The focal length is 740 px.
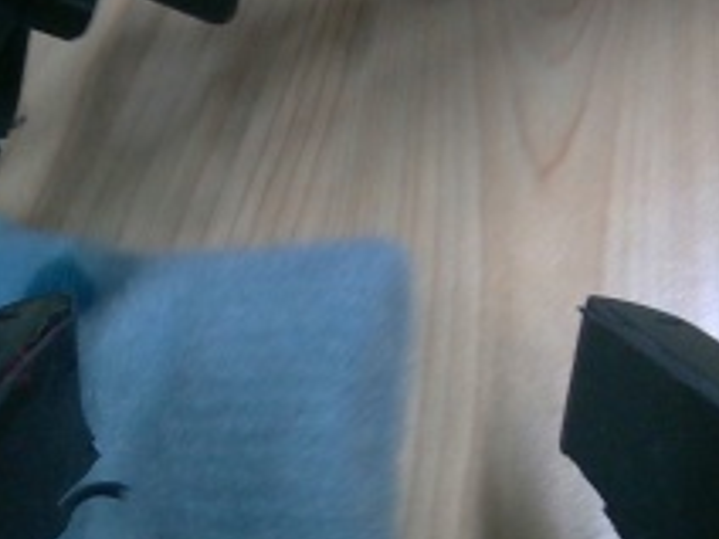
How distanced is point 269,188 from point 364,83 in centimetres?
3.5

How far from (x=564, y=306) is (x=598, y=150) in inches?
1.47

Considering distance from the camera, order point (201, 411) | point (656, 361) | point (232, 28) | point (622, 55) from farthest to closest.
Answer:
point (232, 28) → point (622, 55) → point (201, 411) → point (656, 361)

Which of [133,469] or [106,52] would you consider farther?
[106,52]

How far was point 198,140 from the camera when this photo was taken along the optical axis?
17.2 cm

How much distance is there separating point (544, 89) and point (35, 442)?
0.131 meters

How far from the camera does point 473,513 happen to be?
0.119 m

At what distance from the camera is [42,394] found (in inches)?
3.16

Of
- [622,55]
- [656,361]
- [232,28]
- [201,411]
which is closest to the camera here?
[656,361]

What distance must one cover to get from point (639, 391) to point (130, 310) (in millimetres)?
77

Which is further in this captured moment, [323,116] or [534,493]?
[323,116]

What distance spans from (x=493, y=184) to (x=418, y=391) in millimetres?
48

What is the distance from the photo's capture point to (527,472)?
12.2 cm

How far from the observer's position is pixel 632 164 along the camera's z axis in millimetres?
154

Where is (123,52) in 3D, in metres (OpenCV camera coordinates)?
(-0.063, -0.058, 0.193)

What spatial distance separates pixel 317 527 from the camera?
0.335 feet

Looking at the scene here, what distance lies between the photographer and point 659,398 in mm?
82

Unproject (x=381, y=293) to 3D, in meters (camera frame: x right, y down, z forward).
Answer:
(0.003, 0.004, 0.133)

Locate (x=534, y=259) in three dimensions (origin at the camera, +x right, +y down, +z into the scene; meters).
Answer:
(0.032, -0.002, 0.145)

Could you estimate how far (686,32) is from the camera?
172mm

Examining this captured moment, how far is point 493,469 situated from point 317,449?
33mm

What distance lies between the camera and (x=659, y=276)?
5.51 inches
